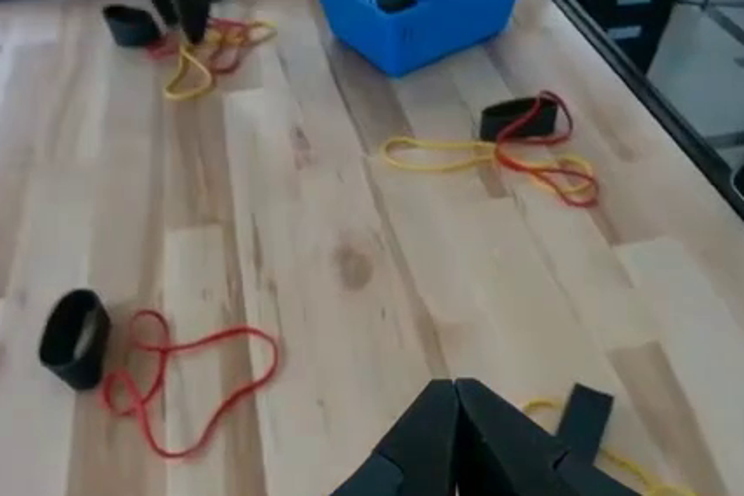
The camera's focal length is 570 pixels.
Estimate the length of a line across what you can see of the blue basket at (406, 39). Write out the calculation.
Real span: about 14.0 cm
Edge pixels: (334, 33), (498, 33)
Span in pixels = 498 - 334 = 164 px
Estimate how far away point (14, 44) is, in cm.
47.6
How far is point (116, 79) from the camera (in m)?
0.45
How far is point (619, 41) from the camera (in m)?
0.70
